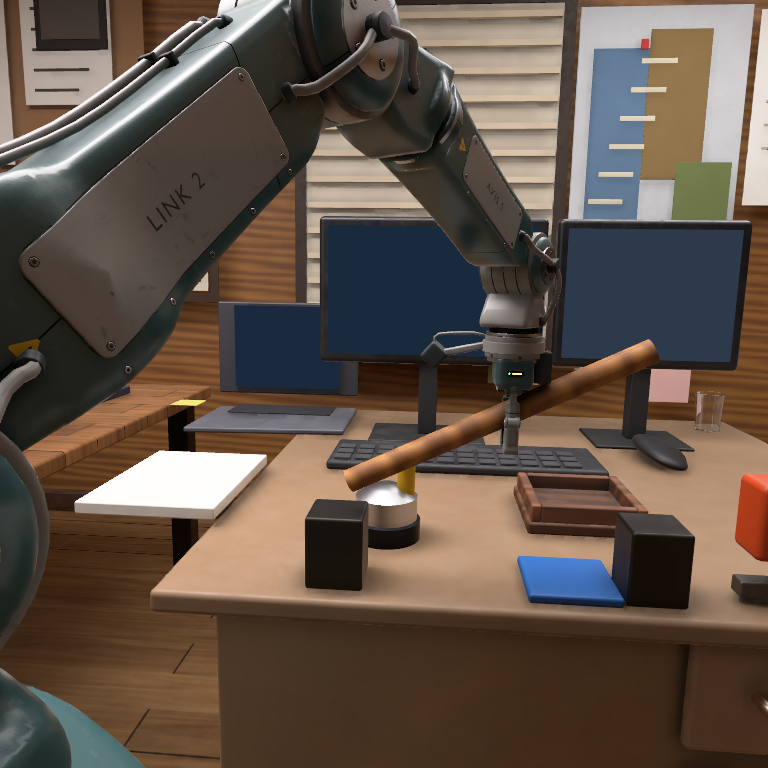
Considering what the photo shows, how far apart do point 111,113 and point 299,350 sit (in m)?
1.456

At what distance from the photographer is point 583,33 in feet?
8.292

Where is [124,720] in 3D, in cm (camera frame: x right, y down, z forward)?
(-65.9, 85.5, 158.7)

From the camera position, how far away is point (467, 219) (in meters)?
0.571

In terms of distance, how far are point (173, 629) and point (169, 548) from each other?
0.650m

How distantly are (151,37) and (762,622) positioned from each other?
309.8cm

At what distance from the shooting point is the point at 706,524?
0.986 meters

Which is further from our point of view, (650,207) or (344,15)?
(650,207)

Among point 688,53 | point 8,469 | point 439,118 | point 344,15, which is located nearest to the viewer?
point 8,469

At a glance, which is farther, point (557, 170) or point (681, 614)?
point (557, 170)

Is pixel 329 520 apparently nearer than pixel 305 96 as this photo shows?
No

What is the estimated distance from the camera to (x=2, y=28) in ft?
8.814

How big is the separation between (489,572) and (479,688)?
0.145m

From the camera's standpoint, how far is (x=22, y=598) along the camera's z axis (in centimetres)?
23.8

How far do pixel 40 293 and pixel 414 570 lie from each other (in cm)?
65.6

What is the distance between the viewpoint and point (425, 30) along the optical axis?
260.6 centimetres

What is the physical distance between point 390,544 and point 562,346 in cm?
78.1

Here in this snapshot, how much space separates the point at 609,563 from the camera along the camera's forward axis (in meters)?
0.841

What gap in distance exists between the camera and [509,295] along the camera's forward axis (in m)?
0.685

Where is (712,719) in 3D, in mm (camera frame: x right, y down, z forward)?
(395, 404, 751)

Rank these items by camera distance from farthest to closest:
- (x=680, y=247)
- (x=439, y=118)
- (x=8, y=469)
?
(x=680, y=247) > (x=439, y=118) > (x=8, y=469)

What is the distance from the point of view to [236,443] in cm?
302.5

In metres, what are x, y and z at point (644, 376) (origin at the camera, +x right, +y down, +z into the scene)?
(0.613, -0.018, 1.469)
